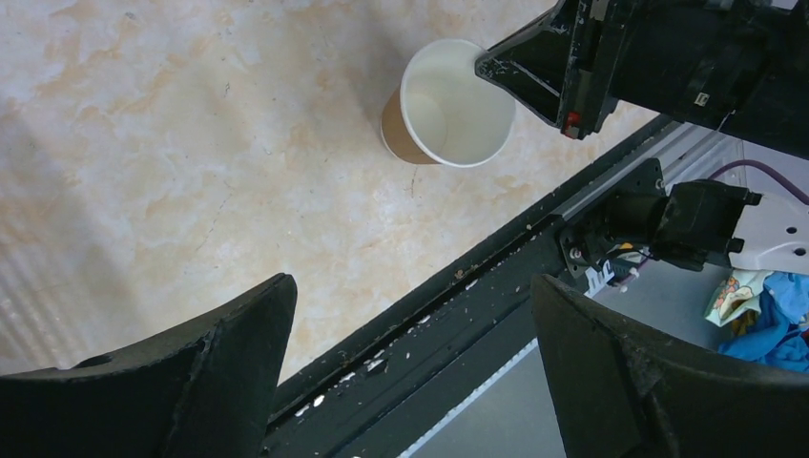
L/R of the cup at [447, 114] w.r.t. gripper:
right
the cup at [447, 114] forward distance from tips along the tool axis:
221 millimeters
